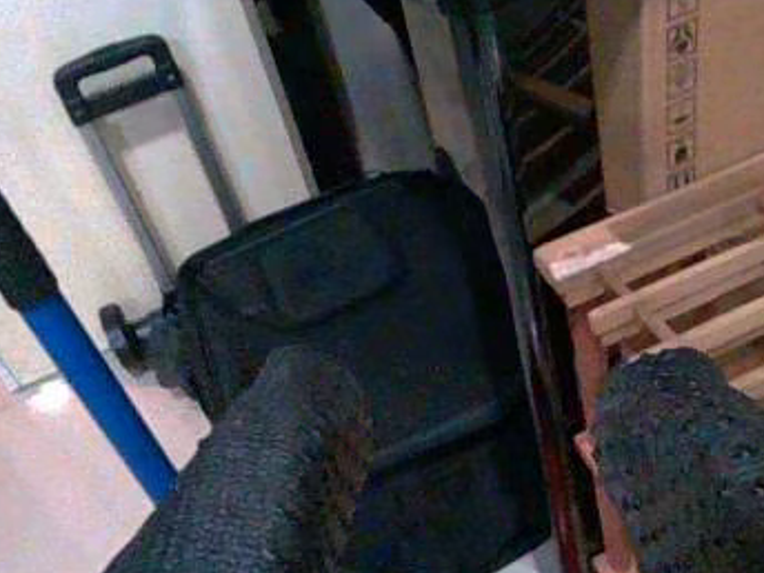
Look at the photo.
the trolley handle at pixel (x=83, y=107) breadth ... 7.2 cm.
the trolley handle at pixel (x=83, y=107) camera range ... 109.6 cm.
